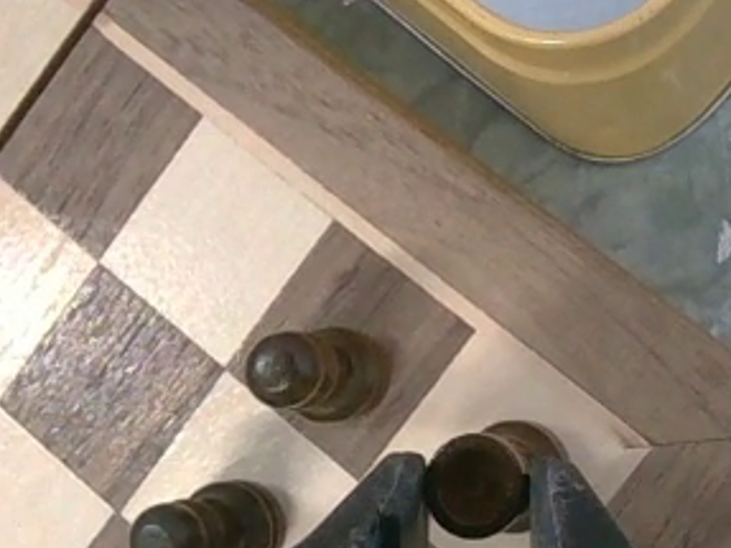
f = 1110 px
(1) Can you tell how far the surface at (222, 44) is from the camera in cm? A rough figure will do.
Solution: 19
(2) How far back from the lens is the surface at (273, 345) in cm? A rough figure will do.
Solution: 16
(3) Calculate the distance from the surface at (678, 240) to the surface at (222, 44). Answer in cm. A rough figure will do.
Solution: 9
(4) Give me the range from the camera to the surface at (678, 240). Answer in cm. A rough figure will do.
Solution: 19
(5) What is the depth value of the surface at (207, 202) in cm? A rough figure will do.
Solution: 19
